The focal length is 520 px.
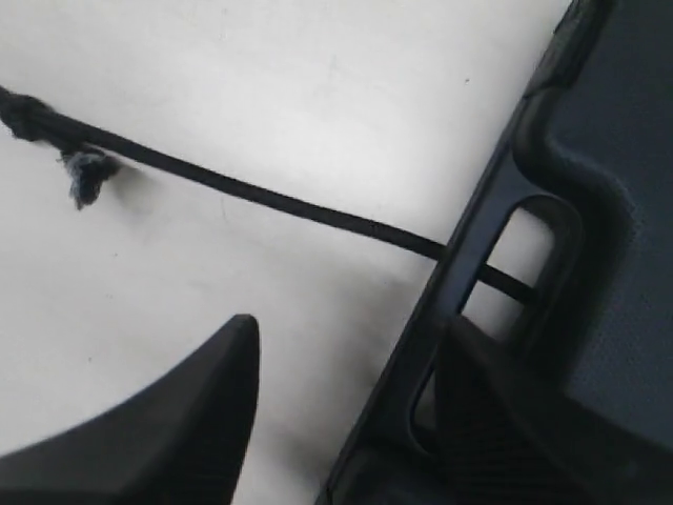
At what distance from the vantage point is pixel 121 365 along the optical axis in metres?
0.226

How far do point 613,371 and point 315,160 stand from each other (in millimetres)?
135

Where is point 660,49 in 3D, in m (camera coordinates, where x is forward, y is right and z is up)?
(0.159, 0.099, 0.055)

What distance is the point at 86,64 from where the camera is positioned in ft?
0.753

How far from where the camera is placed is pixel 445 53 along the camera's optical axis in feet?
0.727

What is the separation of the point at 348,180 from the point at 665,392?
0.440 ft

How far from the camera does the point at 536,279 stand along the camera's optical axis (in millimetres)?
214

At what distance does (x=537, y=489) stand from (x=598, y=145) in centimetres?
12.1

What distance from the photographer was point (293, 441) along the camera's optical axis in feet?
0.728

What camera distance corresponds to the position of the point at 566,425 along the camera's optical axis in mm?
73

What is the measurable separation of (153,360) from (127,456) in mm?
177

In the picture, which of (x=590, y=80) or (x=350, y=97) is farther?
(x=350, y=97)

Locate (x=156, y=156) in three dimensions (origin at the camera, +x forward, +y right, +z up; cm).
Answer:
(22.6, -7.8, 3.3)

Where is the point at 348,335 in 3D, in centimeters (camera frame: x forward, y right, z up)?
(22.2, 0.6, -4.4)

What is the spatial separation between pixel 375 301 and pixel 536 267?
0.223 ft

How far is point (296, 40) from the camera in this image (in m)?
0.226

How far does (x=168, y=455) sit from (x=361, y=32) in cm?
20.0

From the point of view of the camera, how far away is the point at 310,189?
0.735ft

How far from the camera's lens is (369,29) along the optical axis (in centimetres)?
22.4

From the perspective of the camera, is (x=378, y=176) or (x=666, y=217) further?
(x=378, y=176)

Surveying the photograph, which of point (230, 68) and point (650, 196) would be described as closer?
point (650, 196)
